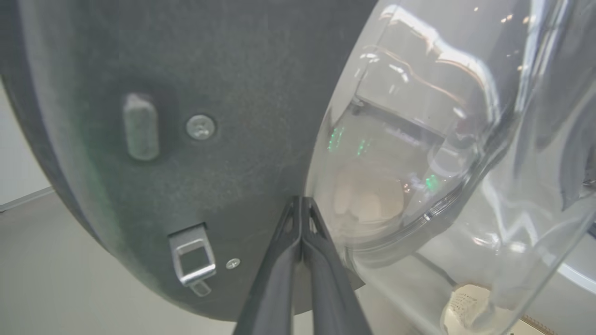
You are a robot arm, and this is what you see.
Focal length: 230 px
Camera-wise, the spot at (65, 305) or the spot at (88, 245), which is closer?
The spot at (65, 305) sits closer.

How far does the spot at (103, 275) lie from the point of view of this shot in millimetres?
Close to 418mm.

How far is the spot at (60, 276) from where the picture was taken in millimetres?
Somewhere near 401mm.

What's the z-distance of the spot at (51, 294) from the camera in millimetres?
The spot at (51, 294) sits about 378mm away.

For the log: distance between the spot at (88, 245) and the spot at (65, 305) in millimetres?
Looks like 118mm.

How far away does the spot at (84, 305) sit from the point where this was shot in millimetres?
378mm or so.

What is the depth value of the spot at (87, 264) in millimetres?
Maybe 425mm.

